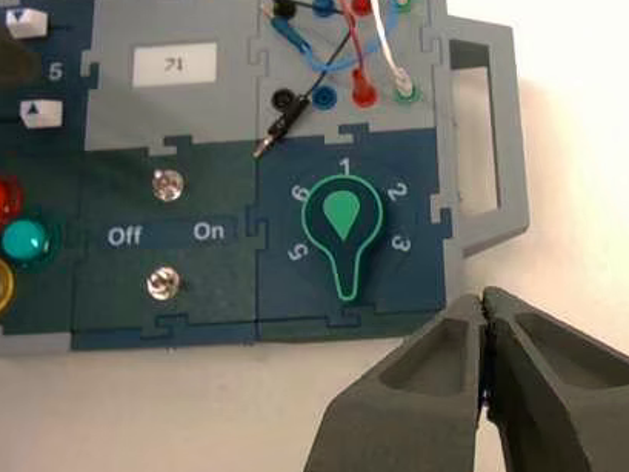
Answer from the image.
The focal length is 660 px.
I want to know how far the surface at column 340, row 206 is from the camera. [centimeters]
33.7
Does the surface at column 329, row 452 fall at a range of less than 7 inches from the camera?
Yes.
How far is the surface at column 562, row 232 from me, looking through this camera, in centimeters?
40.6
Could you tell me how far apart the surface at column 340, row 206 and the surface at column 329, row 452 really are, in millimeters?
265
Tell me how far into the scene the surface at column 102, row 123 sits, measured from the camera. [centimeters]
39.9
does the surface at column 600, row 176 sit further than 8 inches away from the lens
Yes.
